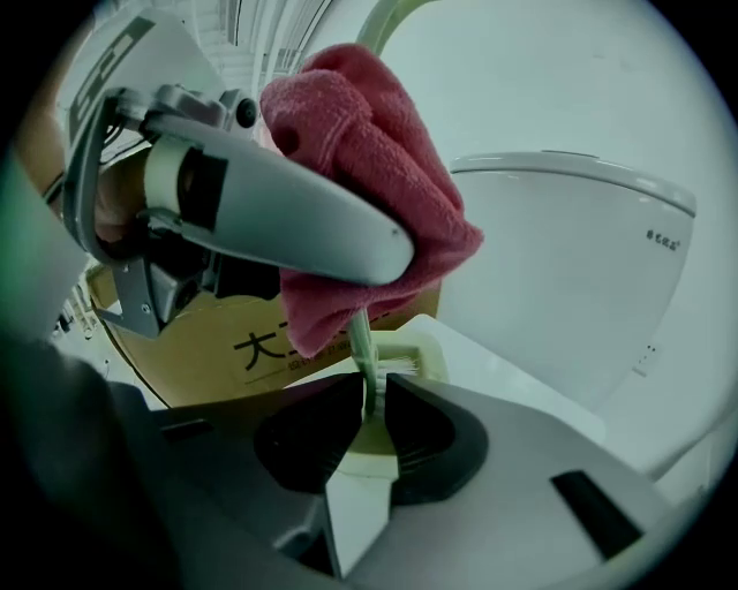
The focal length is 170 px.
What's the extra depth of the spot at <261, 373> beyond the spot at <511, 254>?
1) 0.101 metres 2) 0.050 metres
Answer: 1
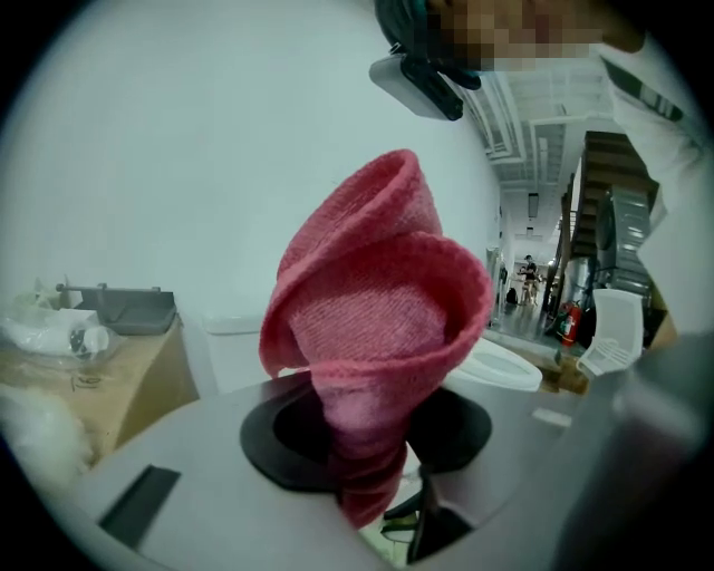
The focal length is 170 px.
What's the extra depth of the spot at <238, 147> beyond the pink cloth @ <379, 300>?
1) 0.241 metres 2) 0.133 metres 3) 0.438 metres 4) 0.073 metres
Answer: 1
